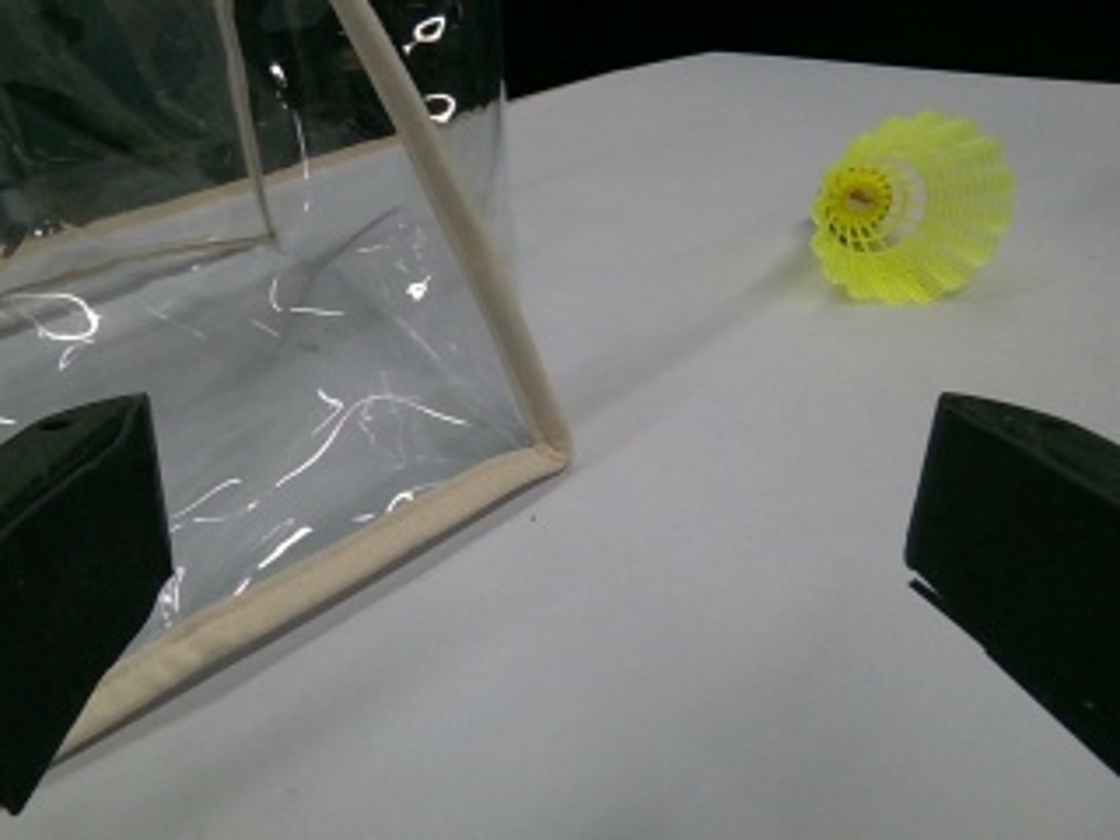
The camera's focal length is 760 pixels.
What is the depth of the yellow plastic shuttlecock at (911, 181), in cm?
26.3
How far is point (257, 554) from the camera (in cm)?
18.9
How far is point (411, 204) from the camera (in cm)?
38.8
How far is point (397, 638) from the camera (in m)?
0.166
